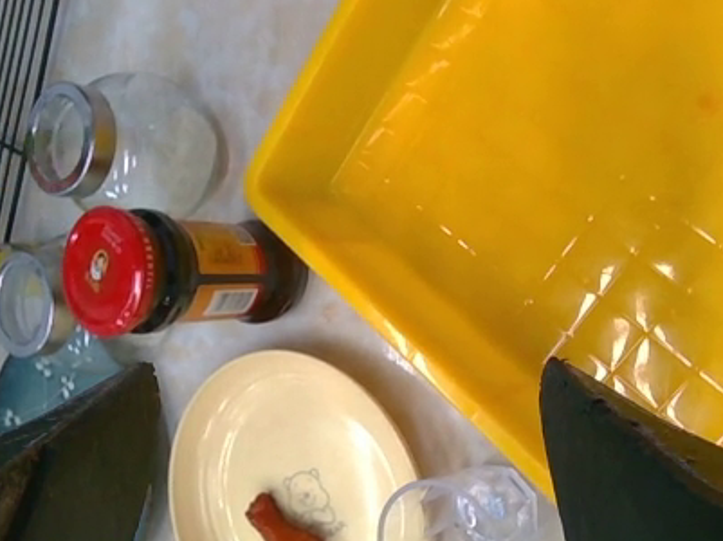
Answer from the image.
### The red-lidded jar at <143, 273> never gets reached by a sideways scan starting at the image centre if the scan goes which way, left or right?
Right.

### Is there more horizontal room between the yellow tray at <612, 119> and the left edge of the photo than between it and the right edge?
Yes.

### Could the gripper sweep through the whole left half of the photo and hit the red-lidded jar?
Yes.

